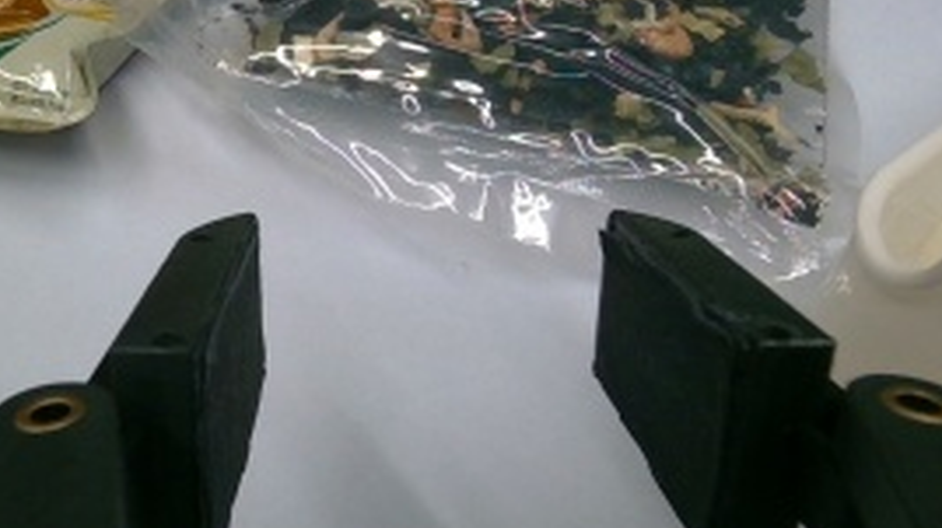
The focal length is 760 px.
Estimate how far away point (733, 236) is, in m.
0.167
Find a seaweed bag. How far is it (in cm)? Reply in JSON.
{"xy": [513, 22], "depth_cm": 19.5}
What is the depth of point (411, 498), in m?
0.143
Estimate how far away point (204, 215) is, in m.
0.190
